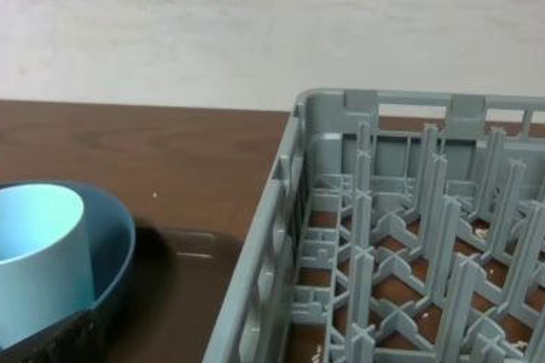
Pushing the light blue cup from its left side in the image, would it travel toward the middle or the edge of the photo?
the middle
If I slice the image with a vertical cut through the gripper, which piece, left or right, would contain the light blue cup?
left
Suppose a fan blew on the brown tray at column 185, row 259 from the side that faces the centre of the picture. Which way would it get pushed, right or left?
left
